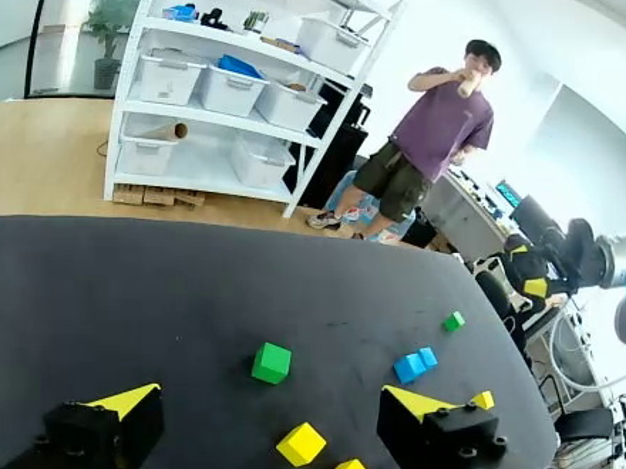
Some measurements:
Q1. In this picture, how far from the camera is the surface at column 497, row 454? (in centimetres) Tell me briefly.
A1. From the viewpoint of this photo, the surface at column 497, row 454 is 5.2 centimetres away.

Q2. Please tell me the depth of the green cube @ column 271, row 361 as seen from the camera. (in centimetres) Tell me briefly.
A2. The distance from the camera to the green cube @ column 271, row 361 is 27.5 centimetres.

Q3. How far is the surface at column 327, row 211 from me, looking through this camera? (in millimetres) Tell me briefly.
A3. From the lens, the surface at column 327, row 211 is about 2216 millimetres away.

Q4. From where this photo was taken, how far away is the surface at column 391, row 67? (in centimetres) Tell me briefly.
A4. The estimated depth of the surface at column 391, row 67 from the camera is 194.6 centimetres.

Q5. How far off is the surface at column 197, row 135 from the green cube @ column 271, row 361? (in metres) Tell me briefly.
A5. Straight-line distance, the green cube @ column 271, row 361 to the surface at column 197, row 135: 1.796 metres.

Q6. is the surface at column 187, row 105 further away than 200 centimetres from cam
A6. No

